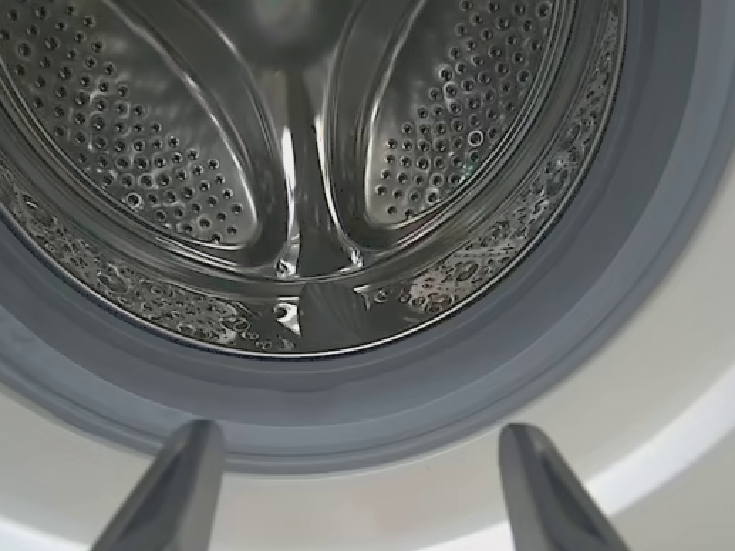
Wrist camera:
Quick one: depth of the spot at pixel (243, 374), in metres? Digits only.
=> 0.322
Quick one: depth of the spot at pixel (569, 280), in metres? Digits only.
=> 0.284
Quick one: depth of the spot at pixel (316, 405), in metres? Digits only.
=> 0.307
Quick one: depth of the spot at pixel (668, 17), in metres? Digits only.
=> 0.236
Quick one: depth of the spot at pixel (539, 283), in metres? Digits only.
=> 0.296
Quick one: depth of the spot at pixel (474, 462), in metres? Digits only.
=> 0.318
